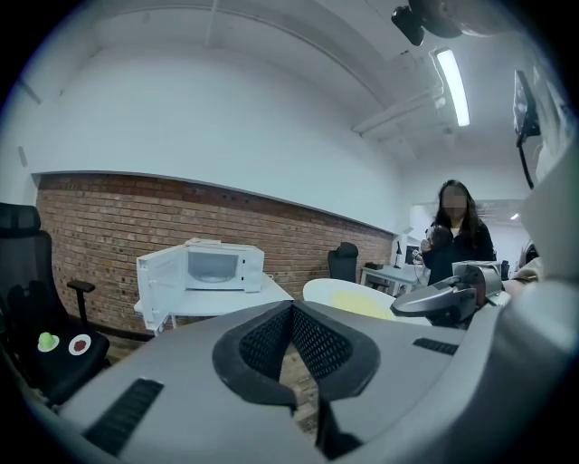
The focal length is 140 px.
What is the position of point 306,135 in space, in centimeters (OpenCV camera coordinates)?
(17.2, -98.7, 121.3)

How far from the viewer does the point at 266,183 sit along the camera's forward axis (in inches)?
41.98

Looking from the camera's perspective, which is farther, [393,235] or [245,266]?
[393,235]

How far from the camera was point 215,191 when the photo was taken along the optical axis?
100.9 centimetres

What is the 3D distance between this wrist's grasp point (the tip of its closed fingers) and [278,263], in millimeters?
1217

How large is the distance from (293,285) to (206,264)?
88.5 centimetres

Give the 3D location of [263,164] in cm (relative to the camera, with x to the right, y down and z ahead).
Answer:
(-20.9, -55.8, 104.1)

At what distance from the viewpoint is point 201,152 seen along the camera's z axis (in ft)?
2.665

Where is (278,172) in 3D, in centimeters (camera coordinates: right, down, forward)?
(-9.4, -51.0, 110.4)

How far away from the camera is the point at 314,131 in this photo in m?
1.258

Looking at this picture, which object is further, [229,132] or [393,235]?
[393,235]

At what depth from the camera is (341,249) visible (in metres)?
1.331

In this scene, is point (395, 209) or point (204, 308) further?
point (395, 209)

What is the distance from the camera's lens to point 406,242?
2.484m

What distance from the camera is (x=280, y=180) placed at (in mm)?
1123

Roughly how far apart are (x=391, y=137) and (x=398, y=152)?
1.813 feet

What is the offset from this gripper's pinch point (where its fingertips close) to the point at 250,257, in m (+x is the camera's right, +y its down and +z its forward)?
(-0.230, 0.090, 0.643)

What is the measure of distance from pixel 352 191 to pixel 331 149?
55.7cm

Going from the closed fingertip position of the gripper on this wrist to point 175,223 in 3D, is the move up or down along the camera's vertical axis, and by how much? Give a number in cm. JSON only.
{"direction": "up", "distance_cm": 12.5}

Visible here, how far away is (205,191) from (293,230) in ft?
2.845

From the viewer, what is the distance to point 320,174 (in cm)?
131.8

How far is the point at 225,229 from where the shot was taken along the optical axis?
3.489 ft

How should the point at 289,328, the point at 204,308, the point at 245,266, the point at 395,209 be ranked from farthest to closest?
the point at 395,209
the point at 245,266
the point at 204,308
the point at 289,328

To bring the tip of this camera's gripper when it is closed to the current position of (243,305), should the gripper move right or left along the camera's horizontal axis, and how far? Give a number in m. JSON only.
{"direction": "left", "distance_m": 0.230}

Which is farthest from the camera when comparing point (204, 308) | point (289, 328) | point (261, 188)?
point (261, 188)

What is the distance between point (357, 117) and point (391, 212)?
1.683 meters

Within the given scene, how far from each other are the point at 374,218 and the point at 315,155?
51.41 inches
